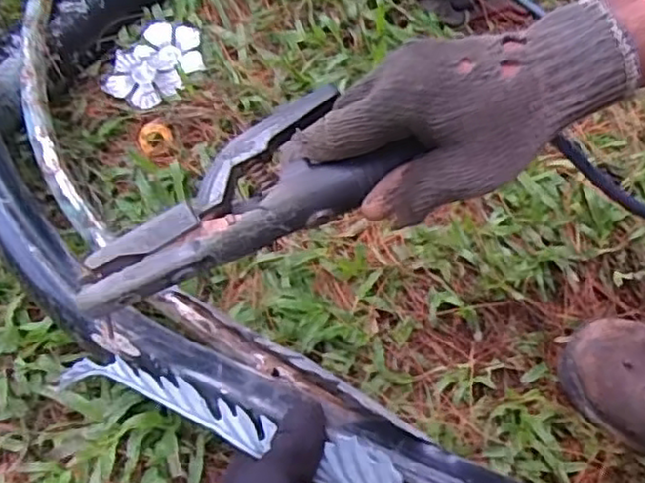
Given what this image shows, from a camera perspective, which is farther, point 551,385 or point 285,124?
point 551,385

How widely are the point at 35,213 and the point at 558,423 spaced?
1.497 ft

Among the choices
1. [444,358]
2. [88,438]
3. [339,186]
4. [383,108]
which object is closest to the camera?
[383,108]

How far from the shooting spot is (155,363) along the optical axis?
45.7 cm

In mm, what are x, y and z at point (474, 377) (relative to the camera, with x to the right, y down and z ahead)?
(132, 117, 571)

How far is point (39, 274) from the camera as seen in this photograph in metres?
0.497

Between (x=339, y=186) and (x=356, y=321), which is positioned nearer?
(x=339, y=186)

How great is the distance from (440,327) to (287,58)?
0.356m

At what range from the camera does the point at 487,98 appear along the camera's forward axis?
0.339 metres

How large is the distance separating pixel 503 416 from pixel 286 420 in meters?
0.207

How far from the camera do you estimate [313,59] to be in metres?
0.760

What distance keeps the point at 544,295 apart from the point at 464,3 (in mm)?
401

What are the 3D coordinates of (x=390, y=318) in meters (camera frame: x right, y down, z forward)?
(0.062, 0.070, 0.606)

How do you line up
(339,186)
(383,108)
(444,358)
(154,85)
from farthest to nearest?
1. (154,85)
2. (444,358)
3. (339,186)
4. (383,108)

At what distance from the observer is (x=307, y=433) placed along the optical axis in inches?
15.92

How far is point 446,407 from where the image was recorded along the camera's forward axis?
1.826ft

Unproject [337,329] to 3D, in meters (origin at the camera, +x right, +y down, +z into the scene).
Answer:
(0.014, 0.078, 0.596)

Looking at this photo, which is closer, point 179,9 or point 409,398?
point 409,398

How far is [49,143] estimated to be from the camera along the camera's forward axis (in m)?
0.589

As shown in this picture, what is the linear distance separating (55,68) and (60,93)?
0.025 metres

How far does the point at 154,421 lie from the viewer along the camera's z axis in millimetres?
512

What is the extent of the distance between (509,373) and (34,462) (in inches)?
15.18

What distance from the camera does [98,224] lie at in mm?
537
